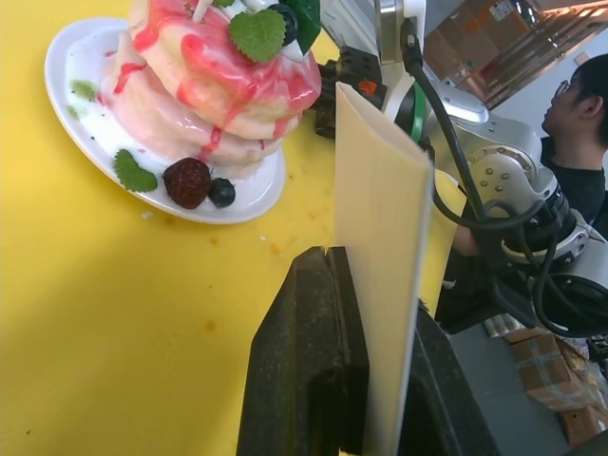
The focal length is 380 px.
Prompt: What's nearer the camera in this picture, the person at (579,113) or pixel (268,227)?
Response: pixel (268,227)

